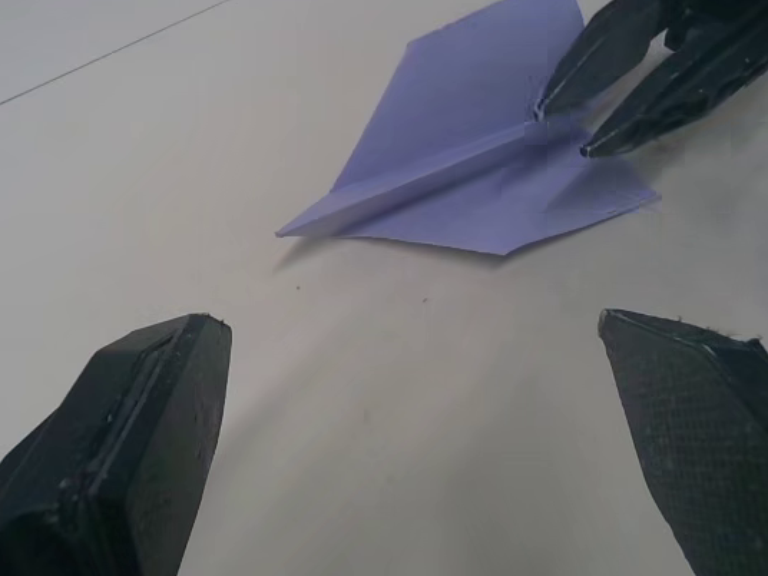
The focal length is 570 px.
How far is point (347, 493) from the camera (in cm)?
15.2
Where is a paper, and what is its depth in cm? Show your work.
Location: (454, 166)
Endpoints: (402, 58), (481, 251)
Span in pixels = √((481 − 402)² + (251 − 58)²) = 209 px
Physical span ≈ 7.6 cm
Depth = focal length × physical span ÷ span in pixels = 570 × 7.6 ÷ 209 = 20.7 cm
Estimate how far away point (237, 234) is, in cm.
20.4
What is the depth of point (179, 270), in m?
0.193
